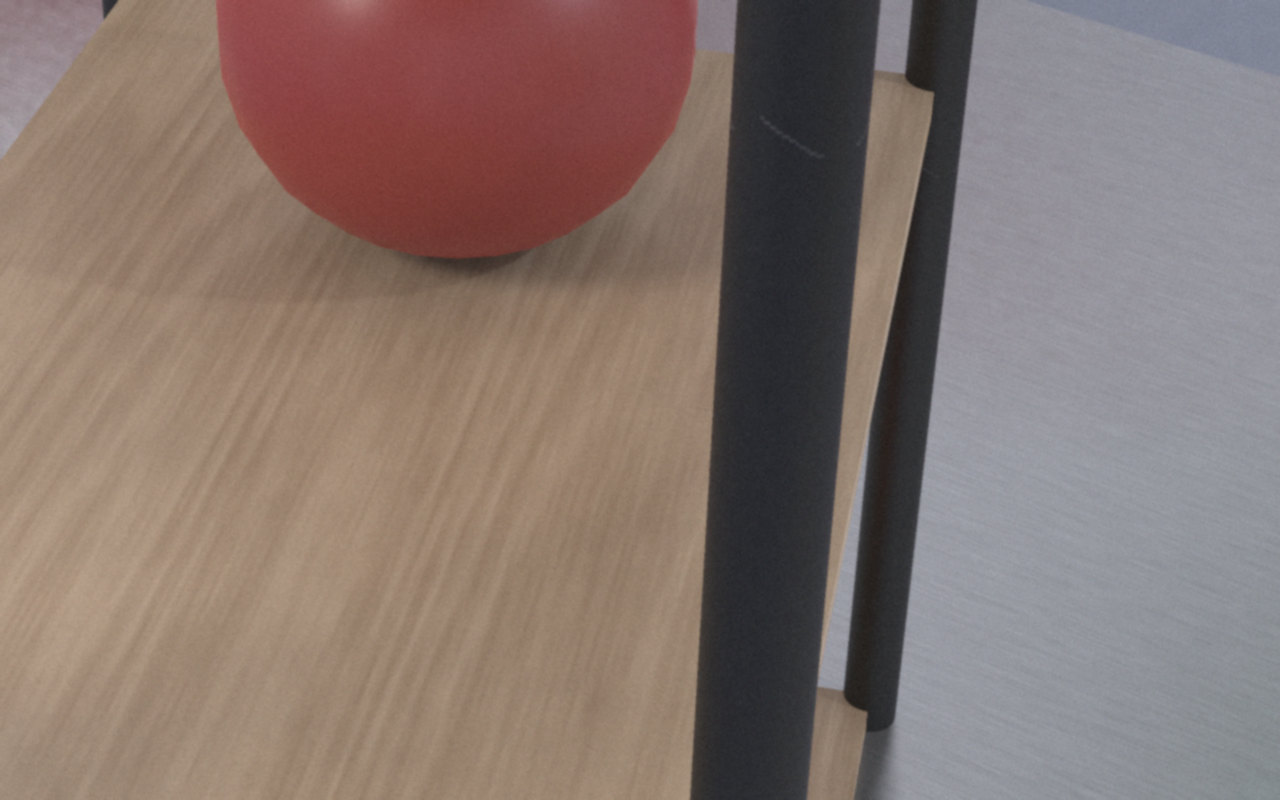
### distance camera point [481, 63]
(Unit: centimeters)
43.8 cm

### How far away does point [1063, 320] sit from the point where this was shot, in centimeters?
78.1 cm

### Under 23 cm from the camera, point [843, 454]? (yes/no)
No

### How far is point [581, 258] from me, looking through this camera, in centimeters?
48.8 cm

